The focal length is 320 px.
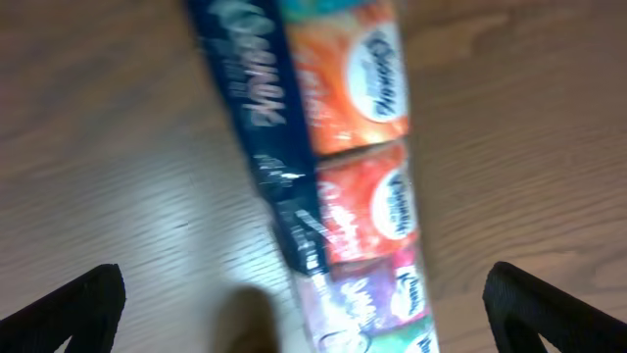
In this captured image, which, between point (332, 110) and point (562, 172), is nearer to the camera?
point (332, 110)

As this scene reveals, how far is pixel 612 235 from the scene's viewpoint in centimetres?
25.1

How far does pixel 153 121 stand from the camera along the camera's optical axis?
165 millimetres

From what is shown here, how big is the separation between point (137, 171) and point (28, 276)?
3.86 inches

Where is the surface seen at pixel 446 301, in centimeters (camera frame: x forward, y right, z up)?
(25.3, 10.9, -10.1)

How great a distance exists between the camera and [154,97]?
0.526 ft

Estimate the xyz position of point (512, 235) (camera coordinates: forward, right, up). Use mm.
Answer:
(235, 151, -45)

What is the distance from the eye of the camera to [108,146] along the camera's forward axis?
0.166m

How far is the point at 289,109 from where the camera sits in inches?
4.59

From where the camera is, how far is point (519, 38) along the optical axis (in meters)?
0.176

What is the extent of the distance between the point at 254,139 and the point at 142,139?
0.270 ft

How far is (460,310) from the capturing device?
260 mm

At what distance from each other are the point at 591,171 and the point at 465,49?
0.455 ft

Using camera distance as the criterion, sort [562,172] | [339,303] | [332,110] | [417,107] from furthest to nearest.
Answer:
1. [562,172]
2. [417,107]
3. [339,303]
4. [332,110]

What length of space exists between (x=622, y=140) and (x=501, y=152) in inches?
3.57

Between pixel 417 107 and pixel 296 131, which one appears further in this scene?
pixel 417 107

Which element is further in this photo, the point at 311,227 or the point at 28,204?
the point at 28,204

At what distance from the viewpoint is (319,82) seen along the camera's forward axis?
11.4 centimetres

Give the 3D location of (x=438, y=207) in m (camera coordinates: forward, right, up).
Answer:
(0.214, 0.086, -0.022)

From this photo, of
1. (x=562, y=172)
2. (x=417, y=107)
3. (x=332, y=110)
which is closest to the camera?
(x=332, y=110)

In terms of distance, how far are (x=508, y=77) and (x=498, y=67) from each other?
1.0 centimetres

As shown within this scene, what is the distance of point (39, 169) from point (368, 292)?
0.182 meters

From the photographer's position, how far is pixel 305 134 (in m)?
0.121
